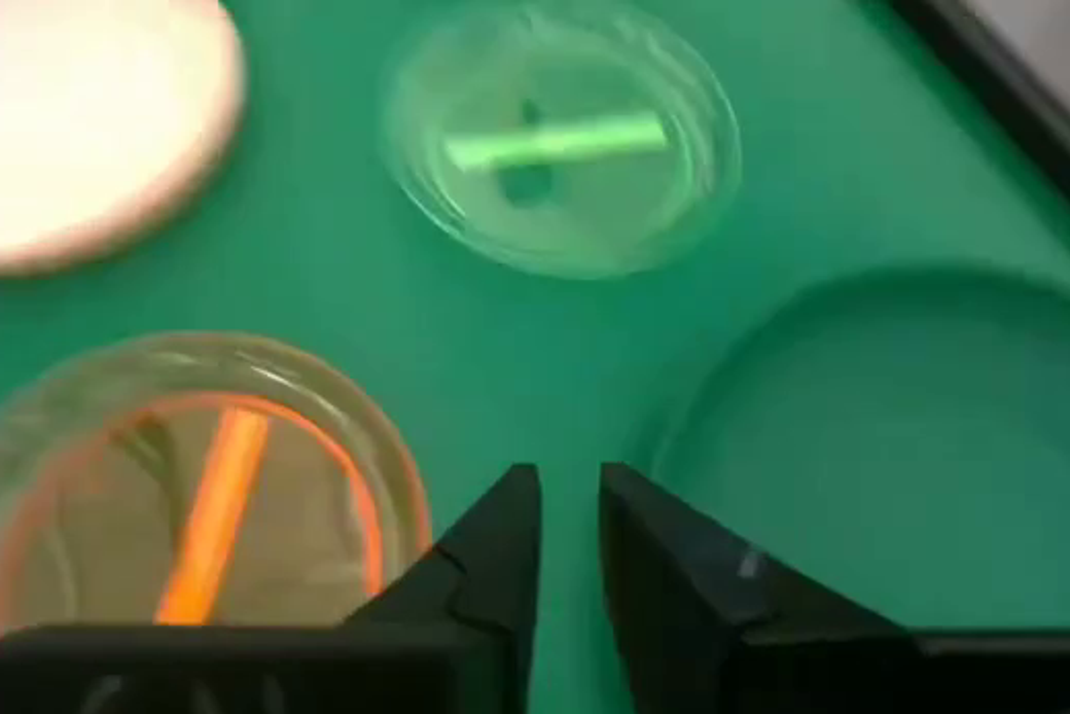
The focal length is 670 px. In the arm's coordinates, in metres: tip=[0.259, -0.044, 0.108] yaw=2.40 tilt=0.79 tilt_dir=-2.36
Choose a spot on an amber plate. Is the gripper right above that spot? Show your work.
Amber plate: pixel (151, 517)
Spot straight below the gripper: (517, 581)
Gap right in the image ≈ -0.123 m
Gap up in the image ≈ 0.019 m
Image right, in the arm's axes = (cos(yaw), sin(yaw)) = (cos(2.40), sin(2.40)) = (-0.737, 0.675)
Image up, in the arm's axes = (-sin(yaw), cos(yaw)) = (-0.675, -0.737)
Move = gap right × image right + gap up × image up = -0.123 × (-0.737, 0.675) + 0.019 × (-0.675, -0.737) = (0.078, -0.097) m
Goal = tip + move = (0.259, -0.044) + (0.078, -0.097) = (0.337, -0.141) m
Length of the move = √(0.078² + (-0.097)²) = 0.124 m
Lined up (within 0.02 m)? 0.124 ≥ 0.02, so no
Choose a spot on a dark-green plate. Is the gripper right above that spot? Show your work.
Dark-green plate: pixel (931, 453)
Spot straight below the gripper: (517, 581)
Gap right in the image ≈ 0.159 m
Gap up in the image ≈ 0.049 m
Image right, in the arm's axes = (cos(yaw), sin(yaw)) = (cos(2.40), sin(2.40)) = (-0.737, 0.675)
Image up, in the arm's axes = (-sin(yaw), cos(yaw)) = (-0.675, -0.737)
Move = gap right × image right + gap up × image up = 0.159 × (-0.737, 0.675) + 0.049 × (-0.675, -0.737) = (-0.150, 0.071) m
Goal = tip + move = (0.259, -0.044) + (-0.150, 0.071) = (0.109, 0.027) m
Length of the move = √((-0.150)² + 0.071²) = 0.166 m
Lined up (within 0.02 m)? 0.166 ≥ 0.02, so no
